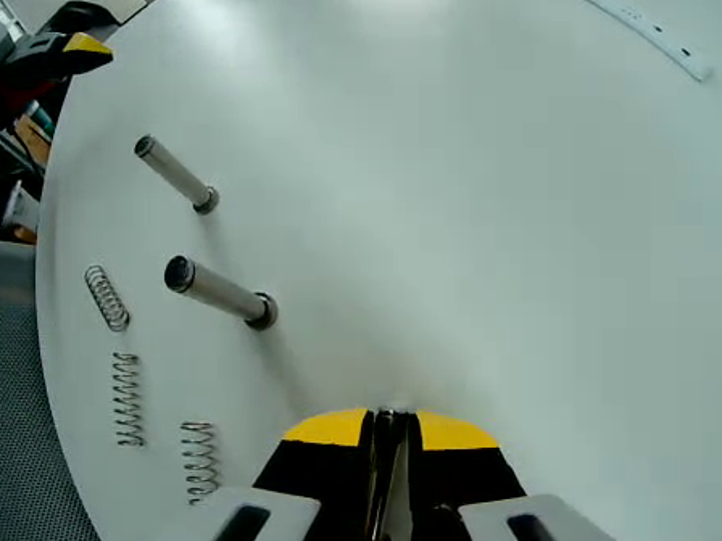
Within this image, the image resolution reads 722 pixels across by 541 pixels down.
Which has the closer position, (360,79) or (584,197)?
(584,197)

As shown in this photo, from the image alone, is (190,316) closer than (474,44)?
Yes

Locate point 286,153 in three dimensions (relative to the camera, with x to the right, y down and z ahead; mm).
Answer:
(-42, -63, 177)

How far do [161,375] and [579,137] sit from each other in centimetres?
25.1

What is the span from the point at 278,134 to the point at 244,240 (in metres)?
0.067

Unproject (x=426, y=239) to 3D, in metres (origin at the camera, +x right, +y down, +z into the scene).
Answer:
(0.028, -0.013, 0.144)

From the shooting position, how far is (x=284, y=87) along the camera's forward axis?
0.197 m

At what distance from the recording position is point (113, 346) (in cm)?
16.4

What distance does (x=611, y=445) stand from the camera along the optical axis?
0.099 m

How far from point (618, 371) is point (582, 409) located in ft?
0.074

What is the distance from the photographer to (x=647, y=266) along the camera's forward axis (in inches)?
4.59

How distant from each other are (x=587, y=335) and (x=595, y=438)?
0.044 m

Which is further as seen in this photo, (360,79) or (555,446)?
(360,79)

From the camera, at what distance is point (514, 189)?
0.467 feet

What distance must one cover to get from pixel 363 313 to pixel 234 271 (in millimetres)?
68

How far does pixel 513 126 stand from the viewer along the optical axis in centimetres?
15.3

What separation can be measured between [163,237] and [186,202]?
25 millimetres

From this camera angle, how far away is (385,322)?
137mm

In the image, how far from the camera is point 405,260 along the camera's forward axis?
0.143 metres

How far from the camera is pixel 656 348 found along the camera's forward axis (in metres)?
0.105

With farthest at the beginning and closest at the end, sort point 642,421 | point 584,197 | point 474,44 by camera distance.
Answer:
point 474,44 > point 584,197 > point 642,421

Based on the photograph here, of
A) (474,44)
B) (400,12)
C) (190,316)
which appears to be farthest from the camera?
(400,12)

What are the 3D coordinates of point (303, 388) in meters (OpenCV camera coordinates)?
(-0.024, 0.049, 0.135)
